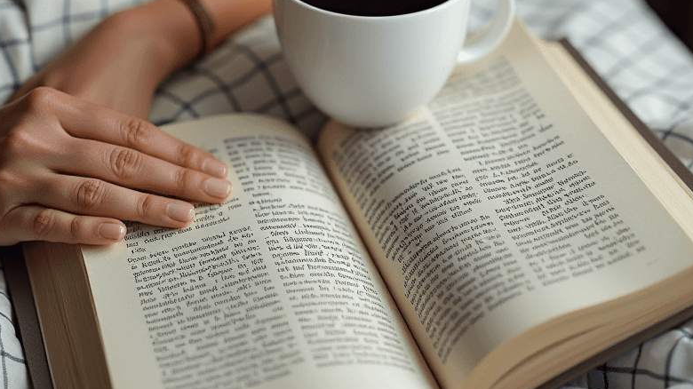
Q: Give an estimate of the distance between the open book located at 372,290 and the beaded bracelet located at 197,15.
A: 8.4 inches.
